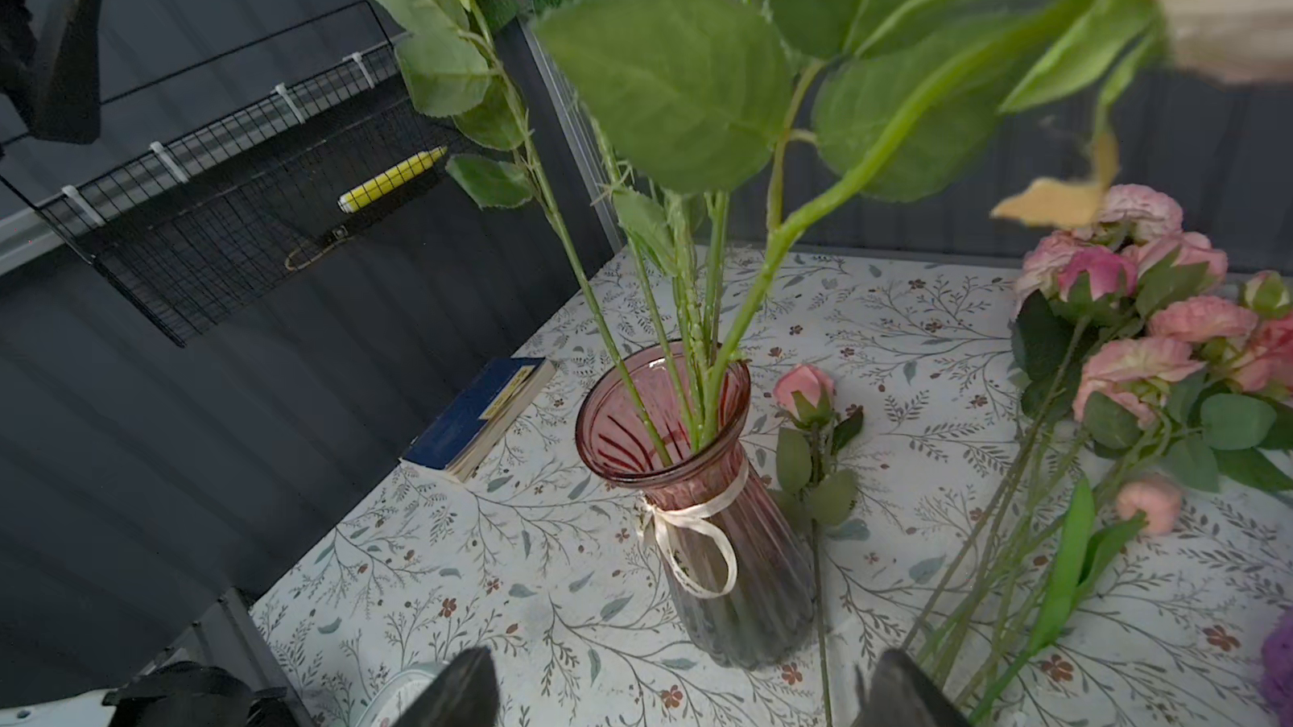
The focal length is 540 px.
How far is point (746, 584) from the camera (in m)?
0.331
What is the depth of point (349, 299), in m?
0.681
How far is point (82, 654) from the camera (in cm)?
55.2
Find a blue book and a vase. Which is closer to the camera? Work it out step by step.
Blue book: at (455, 444), depth ≈ 66.8 cm
Vase: at (734, 555), depth ≈ 29.4 cm
Compare the depths: 29.4 < 66.8
Answer: vase
